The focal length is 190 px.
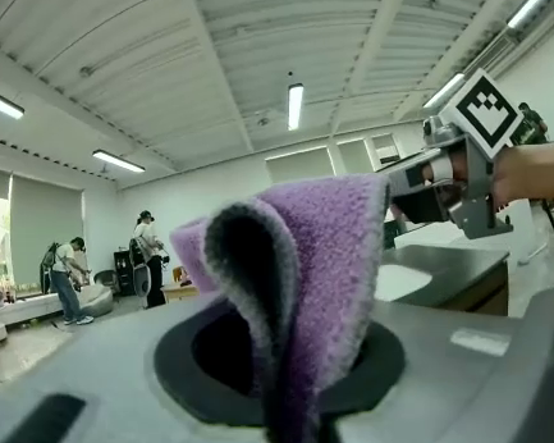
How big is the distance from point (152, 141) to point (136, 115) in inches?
32.87

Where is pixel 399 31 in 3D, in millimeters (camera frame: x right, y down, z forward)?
(1641, -2329, 1519)

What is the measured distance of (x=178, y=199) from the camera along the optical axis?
420.3cm

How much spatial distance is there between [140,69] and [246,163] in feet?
9.78

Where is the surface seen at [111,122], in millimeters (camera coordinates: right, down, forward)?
(-2432, -1363, 2049)

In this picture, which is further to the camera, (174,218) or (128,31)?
(174,218)

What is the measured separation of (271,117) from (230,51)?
121.0 cm

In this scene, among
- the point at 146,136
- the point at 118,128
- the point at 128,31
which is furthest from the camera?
the point at 146,136

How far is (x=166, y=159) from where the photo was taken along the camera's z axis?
12.207 ft

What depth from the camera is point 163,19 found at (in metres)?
0.98

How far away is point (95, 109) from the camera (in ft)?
5.50

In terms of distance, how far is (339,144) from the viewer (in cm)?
428.5

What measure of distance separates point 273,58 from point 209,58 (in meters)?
0.82

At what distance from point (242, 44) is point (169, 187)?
143.46 inches

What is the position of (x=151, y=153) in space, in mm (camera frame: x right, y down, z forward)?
(-2445, -1263, 3184)

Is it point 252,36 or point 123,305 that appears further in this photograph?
point 123,305

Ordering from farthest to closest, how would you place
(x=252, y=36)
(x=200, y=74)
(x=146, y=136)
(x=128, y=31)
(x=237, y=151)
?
(x=237, y=151) → (x=146, y=136) → (x=200, y=74) → (x=252, y=36) → (x=128, y=31)

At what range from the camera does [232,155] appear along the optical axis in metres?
4.15

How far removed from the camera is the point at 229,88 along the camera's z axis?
78.66 inches

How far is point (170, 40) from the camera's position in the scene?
1.22 metres

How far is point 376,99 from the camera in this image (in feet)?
10.43

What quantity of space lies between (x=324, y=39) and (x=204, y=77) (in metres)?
1.54

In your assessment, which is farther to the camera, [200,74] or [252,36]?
[200,74]
